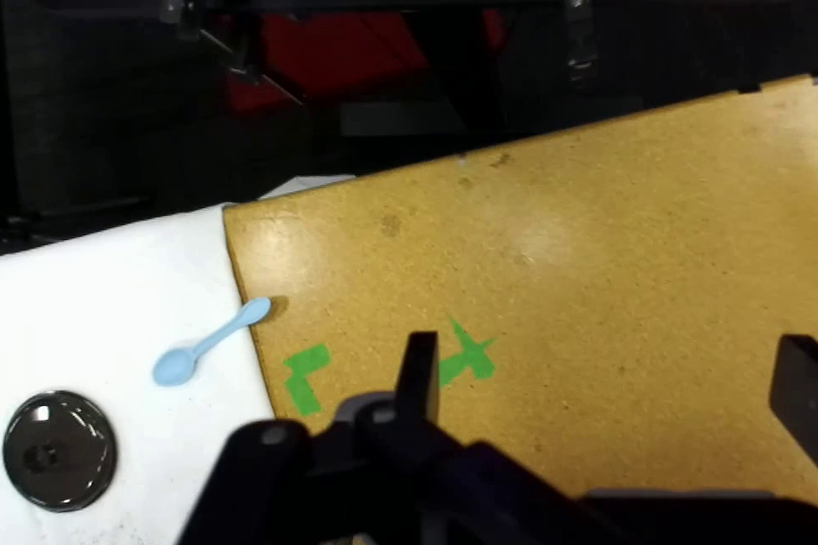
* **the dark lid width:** 112 mm.
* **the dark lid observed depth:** 603 mm.
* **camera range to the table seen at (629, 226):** 553 mm.
